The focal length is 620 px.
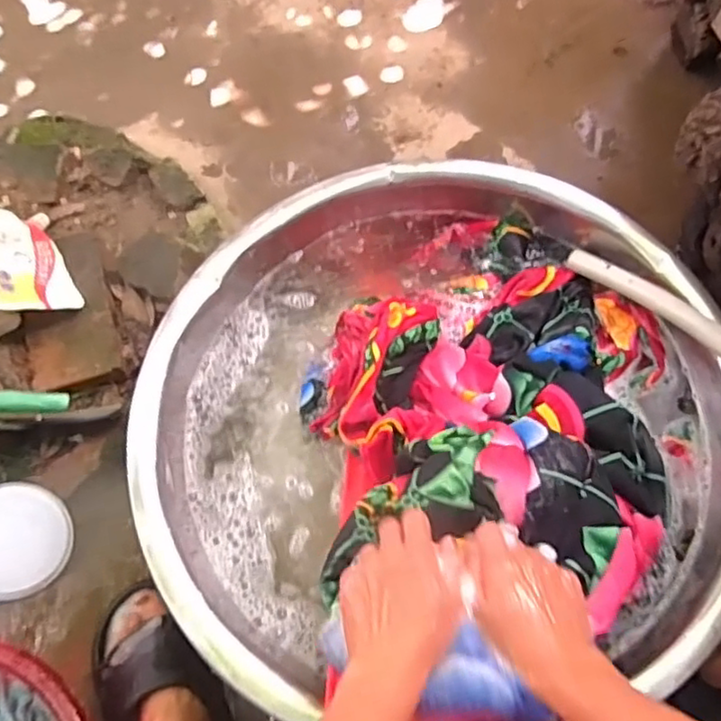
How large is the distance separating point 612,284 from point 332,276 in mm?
344

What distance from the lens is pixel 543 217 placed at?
2.723 feet

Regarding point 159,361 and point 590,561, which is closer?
point 590,561

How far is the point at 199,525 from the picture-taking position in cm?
65.6

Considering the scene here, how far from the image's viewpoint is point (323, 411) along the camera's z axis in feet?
2.345

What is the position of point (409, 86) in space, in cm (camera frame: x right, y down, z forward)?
(9.0, -49.1, 109.3)

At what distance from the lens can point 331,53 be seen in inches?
44.64

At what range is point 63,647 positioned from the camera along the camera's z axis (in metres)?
0.748

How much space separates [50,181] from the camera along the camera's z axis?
97.5 centimetres

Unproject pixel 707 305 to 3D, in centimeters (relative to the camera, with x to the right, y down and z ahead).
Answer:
(39.8, -6.2, 67.9)

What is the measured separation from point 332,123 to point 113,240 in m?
0.406

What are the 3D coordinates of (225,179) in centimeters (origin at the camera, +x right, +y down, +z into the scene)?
(-21.2, -29.0, 100.7)

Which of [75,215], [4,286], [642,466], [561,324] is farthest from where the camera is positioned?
[75,215]

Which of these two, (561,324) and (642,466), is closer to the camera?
(642,466)

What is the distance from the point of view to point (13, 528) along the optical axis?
75.4 cm

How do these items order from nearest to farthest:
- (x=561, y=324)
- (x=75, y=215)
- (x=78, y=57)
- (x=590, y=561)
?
(x=590, y=561), (x=561, y=324), (x=75, y=215), (x=78, y=57)

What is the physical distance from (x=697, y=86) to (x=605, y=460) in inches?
32.48

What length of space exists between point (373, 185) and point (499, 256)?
186 millimetres

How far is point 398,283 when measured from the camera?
0.783 metres

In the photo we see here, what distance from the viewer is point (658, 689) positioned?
0.544 meters

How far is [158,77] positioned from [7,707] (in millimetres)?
965

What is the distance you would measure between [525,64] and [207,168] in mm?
606

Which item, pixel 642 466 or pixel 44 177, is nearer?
pixel 642 466
